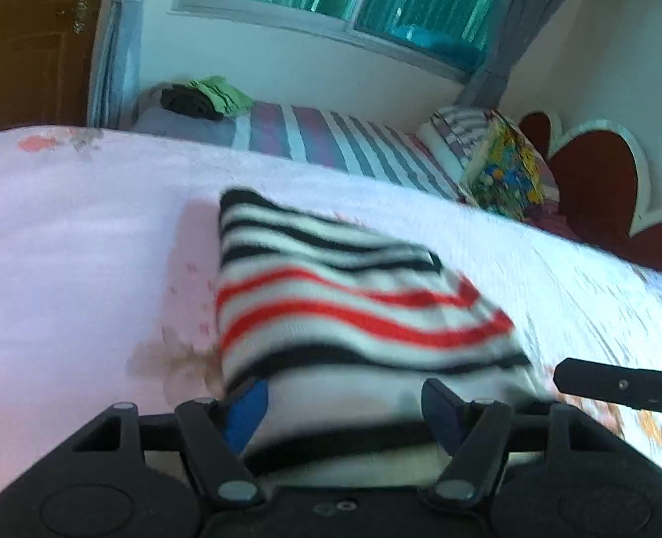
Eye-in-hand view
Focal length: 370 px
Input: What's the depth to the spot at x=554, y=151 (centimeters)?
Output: 168.0 cm, roughly.
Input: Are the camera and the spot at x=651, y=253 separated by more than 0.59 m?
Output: yes
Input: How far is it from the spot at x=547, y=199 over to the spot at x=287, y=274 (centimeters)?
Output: About 159.6 cm, straight-line.
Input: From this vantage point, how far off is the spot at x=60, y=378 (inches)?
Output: Somewhere near 6.2 in.
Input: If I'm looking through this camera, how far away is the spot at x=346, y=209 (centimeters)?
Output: 41.9 cm, roughly.
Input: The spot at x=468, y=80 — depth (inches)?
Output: About 71.8 in.
